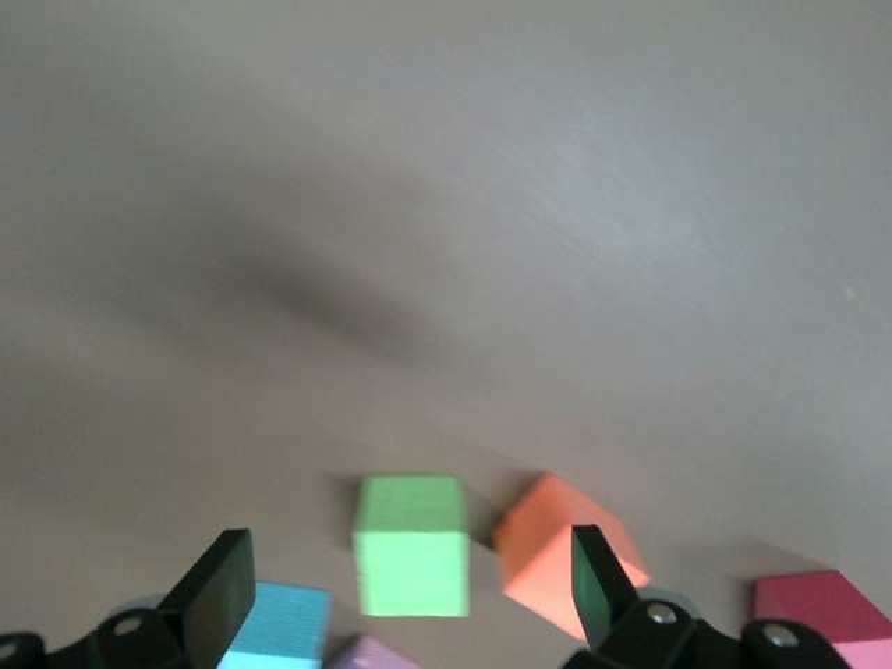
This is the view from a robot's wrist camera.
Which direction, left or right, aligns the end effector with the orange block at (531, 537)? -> right
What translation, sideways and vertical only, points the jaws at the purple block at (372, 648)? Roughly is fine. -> 4 cm to the left, 19 cm down
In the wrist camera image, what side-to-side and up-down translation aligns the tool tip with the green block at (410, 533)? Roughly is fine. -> 1 cm to the left, 7 cm down
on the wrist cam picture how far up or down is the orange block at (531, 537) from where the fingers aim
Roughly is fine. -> 8 cm down
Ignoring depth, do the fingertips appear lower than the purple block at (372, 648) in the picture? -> no
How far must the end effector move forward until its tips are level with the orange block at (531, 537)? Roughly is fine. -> 15 cm
